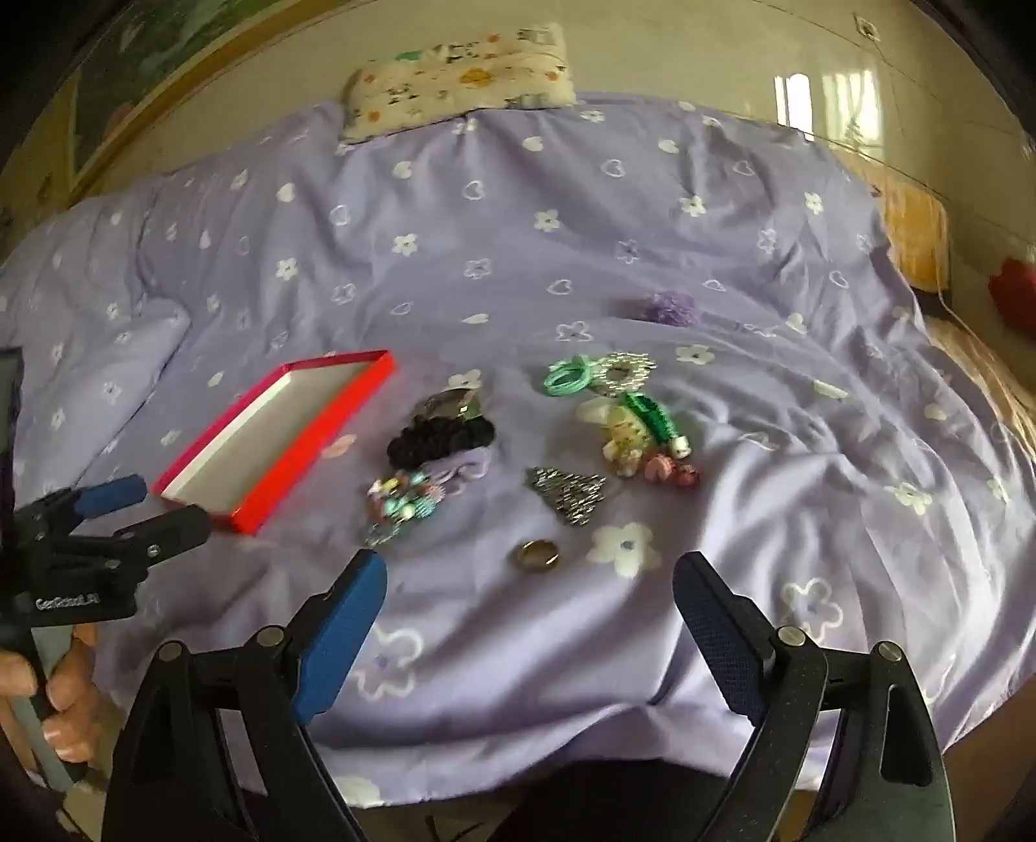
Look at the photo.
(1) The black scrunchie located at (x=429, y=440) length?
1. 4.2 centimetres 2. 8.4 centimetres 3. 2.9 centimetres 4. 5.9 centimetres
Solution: 2. 8.4 centimetres
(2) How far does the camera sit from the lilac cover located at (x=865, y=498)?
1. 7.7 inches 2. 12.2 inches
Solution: 1. 7.7 inches
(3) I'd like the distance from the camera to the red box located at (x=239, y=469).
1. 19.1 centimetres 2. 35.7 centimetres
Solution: 2. 35.7 centimetres
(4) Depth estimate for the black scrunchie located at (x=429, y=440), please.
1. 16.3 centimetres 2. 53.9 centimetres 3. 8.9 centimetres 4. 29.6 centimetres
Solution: 4. 29.6 centimetres
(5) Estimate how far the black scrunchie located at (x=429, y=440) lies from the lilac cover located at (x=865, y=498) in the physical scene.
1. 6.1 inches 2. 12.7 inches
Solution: 2. 12.7 inches
